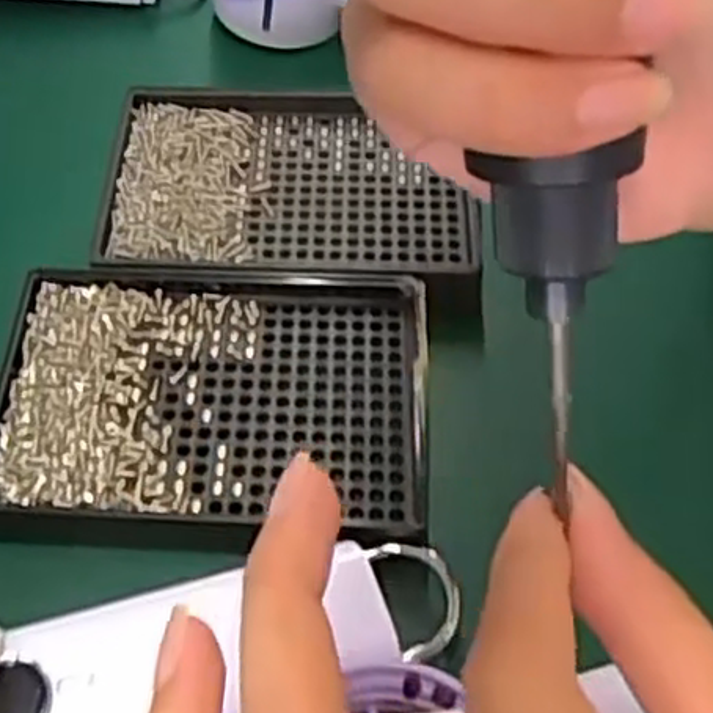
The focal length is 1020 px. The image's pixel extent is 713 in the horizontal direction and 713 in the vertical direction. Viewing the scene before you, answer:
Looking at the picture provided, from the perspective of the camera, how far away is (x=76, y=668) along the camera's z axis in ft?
0.89

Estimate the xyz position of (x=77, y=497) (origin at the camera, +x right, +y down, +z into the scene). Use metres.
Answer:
(-0.085, 0.042, 0.313)

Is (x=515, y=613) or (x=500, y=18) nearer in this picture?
(x=500, y=18)

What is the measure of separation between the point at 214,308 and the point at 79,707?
5.36 inches

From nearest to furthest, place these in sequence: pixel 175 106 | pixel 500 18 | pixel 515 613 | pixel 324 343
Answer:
1. pixel 500 18
2. pixel 515 613
3. pixel 324 343
4. pixel 175 106

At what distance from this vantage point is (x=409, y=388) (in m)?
0.34

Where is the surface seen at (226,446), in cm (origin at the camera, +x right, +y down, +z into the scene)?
(-4.1, 2.7, 32.9)

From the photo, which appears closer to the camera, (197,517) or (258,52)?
(197,517)

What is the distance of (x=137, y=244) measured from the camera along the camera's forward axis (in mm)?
360

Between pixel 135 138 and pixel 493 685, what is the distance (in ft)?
0.90

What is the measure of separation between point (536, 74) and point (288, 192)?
9.46 inches

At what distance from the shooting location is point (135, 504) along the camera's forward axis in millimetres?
315

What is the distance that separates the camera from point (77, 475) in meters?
0.32

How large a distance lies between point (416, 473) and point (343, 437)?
0.084ft

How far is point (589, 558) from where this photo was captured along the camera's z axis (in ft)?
0.66

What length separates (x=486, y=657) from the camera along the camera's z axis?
178 mm

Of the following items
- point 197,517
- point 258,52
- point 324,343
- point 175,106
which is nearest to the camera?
point 197,517

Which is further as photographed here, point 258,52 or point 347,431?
point 258,52

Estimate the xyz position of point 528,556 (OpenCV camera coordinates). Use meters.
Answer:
(0.030, 0.035, 0.194)

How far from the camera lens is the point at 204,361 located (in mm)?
344

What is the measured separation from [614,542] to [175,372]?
178mm

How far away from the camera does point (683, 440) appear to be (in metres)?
0.43

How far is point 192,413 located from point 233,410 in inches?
0.52
